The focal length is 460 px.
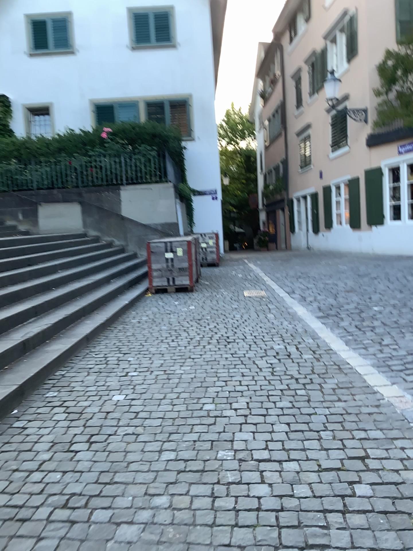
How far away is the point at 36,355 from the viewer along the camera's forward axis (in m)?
4.09

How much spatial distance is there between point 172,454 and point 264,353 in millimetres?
2037

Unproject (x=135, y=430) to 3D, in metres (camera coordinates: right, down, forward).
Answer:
(-0.44, 1.00, 2.84)

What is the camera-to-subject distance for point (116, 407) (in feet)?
10.6

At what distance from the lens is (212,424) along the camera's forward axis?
2.90 meters

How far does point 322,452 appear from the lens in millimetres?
2482

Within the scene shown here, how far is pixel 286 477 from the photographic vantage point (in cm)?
225

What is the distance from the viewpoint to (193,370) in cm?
399

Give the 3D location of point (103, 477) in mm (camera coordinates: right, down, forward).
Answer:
(-522, 1063, 2326)

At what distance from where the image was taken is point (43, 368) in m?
3.93

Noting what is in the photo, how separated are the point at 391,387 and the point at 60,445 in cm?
232

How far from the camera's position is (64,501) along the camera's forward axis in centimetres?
215

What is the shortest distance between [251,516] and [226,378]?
1.77 m

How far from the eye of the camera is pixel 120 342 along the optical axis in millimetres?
4910

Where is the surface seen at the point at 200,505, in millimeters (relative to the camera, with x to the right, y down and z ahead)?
(-25, 1073, 2070)

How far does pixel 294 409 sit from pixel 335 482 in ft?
2.90
